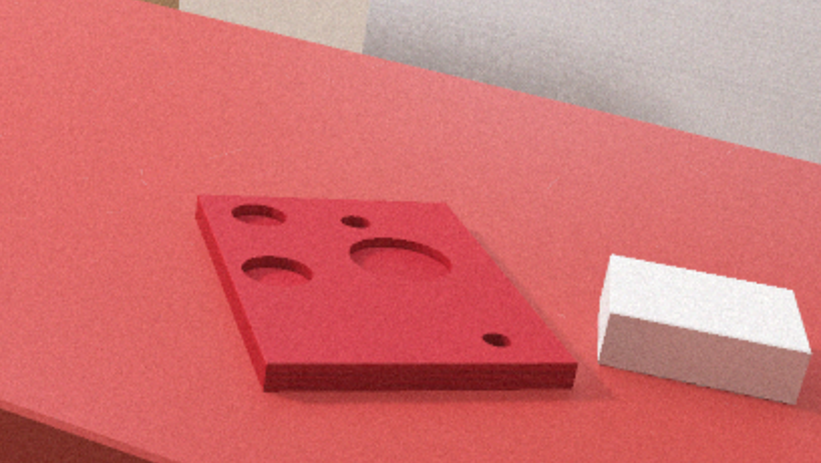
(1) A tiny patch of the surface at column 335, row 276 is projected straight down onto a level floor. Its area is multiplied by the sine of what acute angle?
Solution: About 90°.
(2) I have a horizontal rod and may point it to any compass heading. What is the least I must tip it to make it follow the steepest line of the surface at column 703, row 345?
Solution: About 90°.
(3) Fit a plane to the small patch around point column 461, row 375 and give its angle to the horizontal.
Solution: About 90°.
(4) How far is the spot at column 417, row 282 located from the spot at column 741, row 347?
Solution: About 13.1 cm.
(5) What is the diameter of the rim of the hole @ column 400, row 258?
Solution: About 4.5 cm.
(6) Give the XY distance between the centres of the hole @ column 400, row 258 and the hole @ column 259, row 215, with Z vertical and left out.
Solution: About 6.9 cm.
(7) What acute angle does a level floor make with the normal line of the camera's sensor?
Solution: About 22°.
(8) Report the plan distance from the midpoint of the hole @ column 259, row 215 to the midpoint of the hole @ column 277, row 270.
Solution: About 5.9 cm.
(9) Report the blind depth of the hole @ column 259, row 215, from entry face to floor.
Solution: About 0.5 cm.
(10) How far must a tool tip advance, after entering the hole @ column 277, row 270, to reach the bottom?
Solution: About 0.6 cm.
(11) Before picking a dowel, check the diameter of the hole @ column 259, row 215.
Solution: About 2.5 cm.
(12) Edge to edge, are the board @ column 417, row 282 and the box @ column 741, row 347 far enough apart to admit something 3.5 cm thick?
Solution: No.
